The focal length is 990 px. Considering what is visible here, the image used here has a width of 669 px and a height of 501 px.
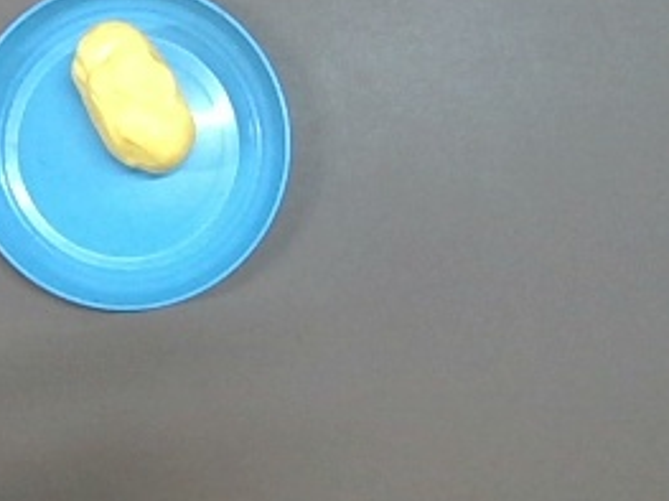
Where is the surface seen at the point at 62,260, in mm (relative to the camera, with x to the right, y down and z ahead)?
(-167, 6, 588)

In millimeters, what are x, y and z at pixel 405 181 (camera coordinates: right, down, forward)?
(42, -42, 620)

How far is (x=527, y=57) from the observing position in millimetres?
623

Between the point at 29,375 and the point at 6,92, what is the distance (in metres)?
0.176

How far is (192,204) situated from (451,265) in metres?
0.165

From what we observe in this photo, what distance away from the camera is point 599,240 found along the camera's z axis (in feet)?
2.085

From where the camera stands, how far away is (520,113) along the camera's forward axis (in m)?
0.625

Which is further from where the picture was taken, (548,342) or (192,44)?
(548,342)

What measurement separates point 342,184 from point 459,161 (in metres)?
0.073

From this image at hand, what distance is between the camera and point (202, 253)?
0.595 m

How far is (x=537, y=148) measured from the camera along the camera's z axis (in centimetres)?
62.7

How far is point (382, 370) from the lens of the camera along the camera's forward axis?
62.6 cm

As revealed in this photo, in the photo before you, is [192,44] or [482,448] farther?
[482,448]

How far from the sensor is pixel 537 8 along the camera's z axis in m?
0.622

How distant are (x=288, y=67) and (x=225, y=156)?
0.221 ft

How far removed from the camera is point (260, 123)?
0.596m

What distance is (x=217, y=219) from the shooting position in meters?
0.598

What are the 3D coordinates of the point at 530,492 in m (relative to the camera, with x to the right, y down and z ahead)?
(0.121, 0.152, 0.641)

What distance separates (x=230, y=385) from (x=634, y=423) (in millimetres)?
254

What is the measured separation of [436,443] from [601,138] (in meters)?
0.214
